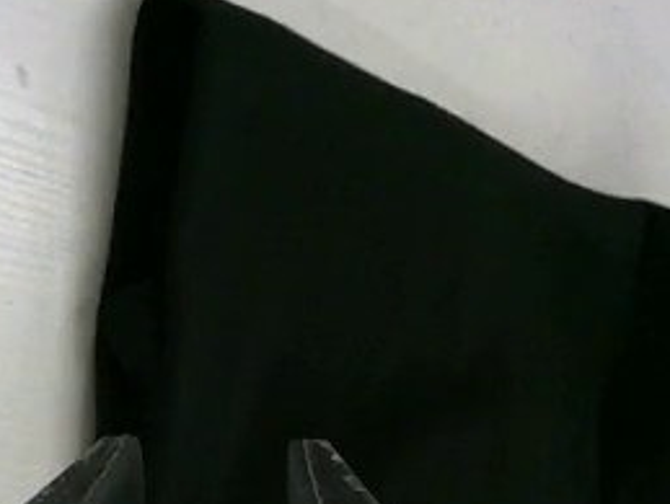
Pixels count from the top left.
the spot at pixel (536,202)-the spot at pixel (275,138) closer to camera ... spot at pixel (275,138)
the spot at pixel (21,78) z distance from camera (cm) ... 21.9
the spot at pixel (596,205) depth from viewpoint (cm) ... 43.6
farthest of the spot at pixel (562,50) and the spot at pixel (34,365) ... spot at pixel (562,50)
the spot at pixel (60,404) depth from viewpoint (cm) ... 22.5
